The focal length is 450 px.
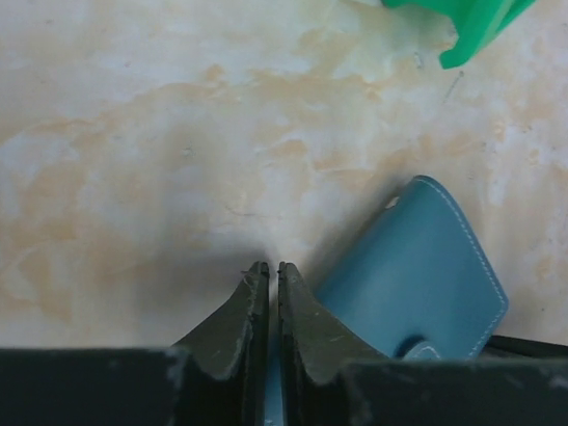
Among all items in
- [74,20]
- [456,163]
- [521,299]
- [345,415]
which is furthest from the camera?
[521,299]

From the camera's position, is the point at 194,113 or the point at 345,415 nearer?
the point at 345,415

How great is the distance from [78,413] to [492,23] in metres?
0.147

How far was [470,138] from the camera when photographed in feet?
0.650

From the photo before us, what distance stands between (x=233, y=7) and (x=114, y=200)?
0.231 feet

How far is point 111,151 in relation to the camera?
0.127 m

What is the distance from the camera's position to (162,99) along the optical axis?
13.3cm

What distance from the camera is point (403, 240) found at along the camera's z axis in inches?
6.31

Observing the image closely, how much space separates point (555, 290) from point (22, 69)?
25.8 cm

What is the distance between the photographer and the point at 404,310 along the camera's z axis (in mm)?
161

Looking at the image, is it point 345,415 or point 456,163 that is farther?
point 456,163

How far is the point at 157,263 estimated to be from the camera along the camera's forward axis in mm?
136

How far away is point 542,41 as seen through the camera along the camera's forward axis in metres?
0.217

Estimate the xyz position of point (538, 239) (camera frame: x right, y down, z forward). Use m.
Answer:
(0.128, 0.013, 0.228)

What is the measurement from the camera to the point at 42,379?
3.1cm

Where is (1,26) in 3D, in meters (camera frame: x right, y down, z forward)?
(-0.072, -0.048, 0.112)

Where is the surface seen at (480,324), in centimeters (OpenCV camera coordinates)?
(7.9, 4.5, 18.1)

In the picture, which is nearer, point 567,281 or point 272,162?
point 272,162

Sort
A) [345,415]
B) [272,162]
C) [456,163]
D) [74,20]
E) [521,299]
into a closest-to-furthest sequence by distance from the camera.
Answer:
[345,415] < [74,20] < [272,162] < [456,163] < [521,299]

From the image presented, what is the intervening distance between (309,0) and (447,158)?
8.7 cm

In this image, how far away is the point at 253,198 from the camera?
15.0 centimetres

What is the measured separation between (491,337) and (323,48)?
0.147 m
